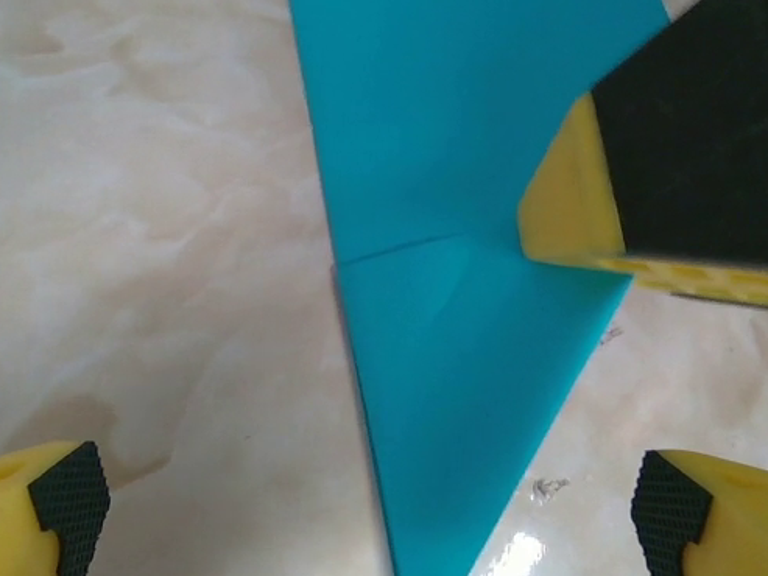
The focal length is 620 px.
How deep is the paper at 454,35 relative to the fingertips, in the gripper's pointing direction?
Close to 0.139 m.
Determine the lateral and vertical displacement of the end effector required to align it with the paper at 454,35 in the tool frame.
You'd move 0.027 m to the right and 0.049 m up.
